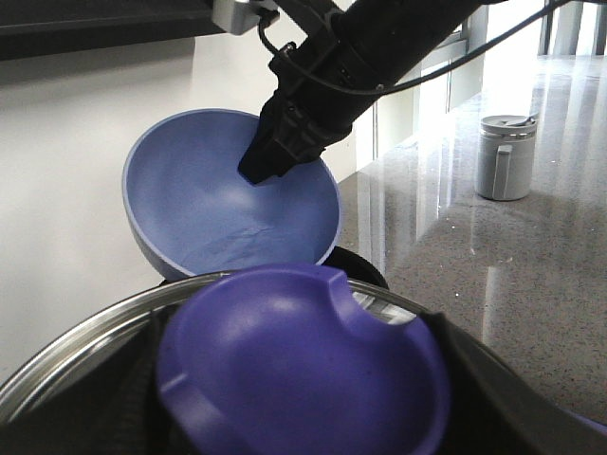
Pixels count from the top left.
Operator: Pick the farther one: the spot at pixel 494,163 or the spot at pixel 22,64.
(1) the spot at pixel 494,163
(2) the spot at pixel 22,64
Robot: 1
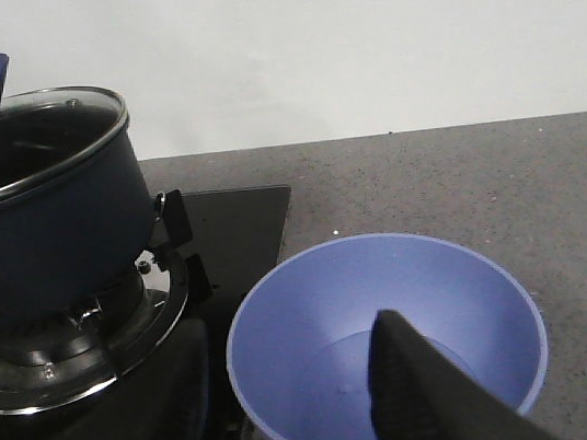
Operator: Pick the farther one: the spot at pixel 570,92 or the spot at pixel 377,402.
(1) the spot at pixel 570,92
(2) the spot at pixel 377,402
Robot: 1
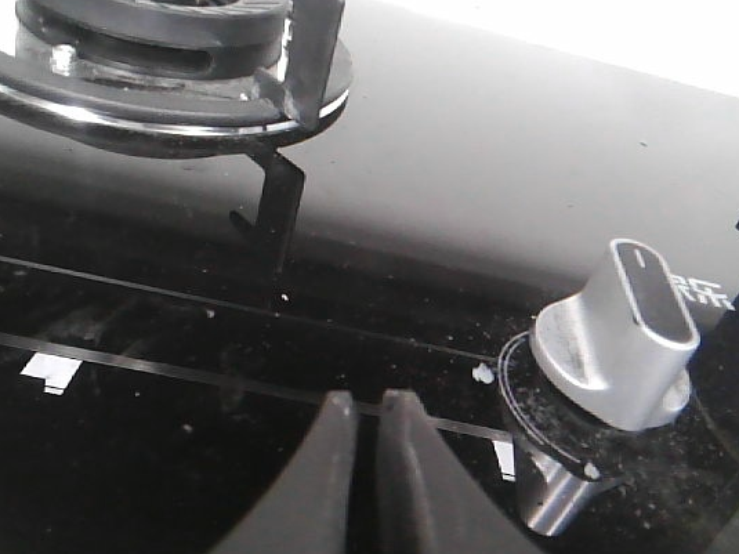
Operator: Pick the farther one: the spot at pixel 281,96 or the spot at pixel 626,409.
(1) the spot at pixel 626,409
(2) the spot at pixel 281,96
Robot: 2
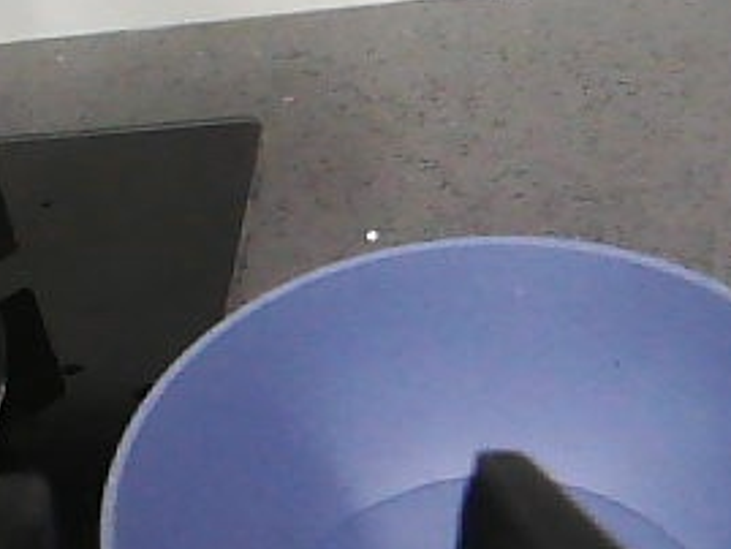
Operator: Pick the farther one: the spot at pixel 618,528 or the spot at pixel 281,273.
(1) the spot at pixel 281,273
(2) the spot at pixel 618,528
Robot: 1
